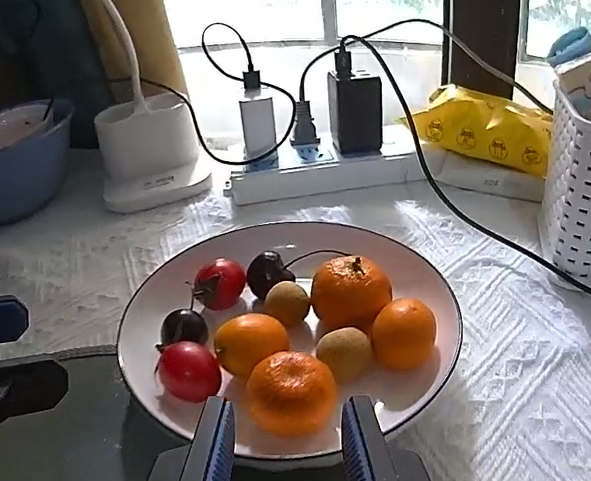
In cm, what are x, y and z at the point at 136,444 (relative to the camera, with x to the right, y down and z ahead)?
(-7.9, 9.9, 21.1)

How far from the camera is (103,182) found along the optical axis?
18.01 inches

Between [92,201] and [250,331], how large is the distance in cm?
27.6

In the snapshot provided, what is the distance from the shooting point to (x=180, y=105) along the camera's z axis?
1.377ft

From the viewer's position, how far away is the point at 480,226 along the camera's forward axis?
0.33 meters

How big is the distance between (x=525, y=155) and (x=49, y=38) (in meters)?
0.49

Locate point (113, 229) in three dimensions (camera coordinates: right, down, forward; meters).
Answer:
(-0.152, -0.011, 0.381)

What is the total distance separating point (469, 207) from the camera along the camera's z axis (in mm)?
364

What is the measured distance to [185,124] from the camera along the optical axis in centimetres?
43.1

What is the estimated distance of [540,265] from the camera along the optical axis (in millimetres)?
297

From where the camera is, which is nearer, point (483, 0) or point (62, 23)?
point (483, 0)

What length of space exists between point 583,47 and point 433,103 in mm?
160

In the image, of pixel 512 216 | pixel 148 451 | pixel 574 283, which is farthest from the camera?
pixel 512 216

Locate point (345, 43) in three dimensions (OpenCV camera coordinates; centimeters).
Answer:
(4.1, -16.2, 36.7)

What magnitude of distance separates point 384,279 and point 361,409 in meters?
0.14

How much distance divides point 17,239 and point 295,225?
10.24 inches

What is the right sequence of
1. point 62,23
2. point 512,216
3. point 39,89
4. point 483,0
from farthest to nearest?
point 39,89
point 62,23
point 483,0
point 512,216

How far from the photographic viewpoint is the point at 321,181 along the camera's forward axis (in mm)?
396

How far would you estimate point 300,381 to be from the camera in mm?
192

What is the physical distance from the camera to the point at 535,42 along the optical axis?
64.34 inches

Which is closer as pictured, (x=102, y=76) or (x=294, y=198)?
(x=294, y=198)

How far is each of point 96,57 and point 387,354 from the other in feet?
1.37

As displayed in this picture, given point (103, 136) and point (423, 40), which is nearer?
point (103, 136)
